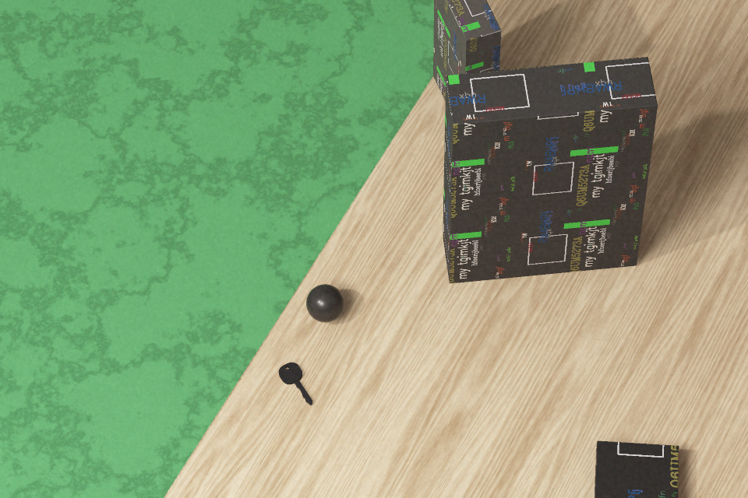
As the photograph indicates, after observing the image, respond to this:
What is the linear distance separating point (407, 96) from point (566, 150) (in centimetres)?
116.4

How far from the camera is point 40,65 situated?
12.702 ft

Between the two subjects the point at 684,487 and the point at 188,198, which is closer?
the point at 684,487

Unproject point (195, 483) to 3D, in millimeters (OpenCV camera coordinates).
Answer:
(-179, 236, 2754)

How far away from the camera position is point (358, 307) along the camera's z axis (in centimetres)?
286.1

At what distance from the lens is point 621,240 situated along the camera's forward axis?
2.838 m

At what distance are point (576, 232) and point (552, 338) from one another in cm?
11.4

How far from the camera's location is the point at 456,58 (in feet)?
9.470

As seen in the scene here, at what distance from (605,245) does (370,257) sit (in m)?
0.249

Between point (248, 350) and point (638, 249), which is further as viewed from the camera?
point (248, 350)

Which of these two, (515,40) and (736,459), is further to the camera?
(515,40)

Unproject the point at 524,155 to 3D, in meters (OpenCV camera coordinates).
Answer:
(0.148, -0.092, 2.685)

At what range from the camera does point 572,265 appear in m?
2.870

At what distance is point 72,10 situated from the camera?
392.3 centimetres

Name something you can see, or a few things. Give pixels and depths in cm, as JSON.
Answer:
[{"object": "key", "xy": [294, 378], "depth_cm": 281.3}, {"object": "box", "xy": [546, 168], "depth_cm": 270.9}]

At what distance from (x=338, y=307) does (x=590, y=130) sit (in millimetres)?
346

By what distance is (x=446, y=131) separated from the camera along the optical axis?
271.3 cm

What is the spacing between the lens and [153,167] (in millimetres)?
3777
